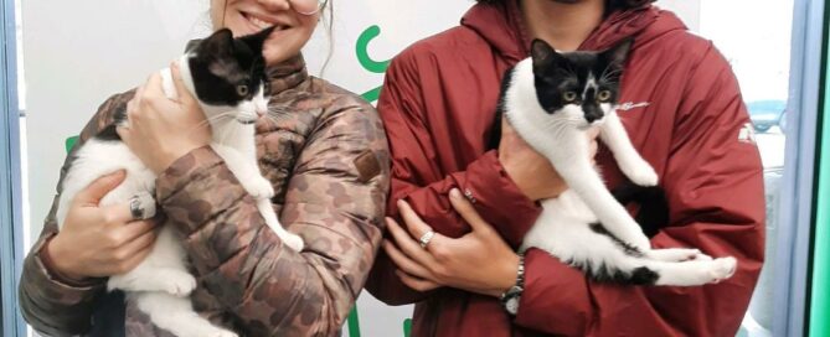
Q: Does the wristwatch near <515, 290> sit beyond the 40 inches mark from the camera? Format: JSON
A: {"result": true}
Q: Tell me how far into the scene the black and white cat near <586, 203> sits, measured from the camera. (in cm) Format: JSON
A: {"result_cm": 125.6}
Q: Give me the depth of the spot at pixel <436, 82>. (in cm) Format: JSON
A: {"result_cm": 136.9}
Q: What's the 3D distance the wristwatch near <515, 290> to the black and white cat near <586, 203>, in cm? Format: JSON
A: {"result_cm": 13.3}
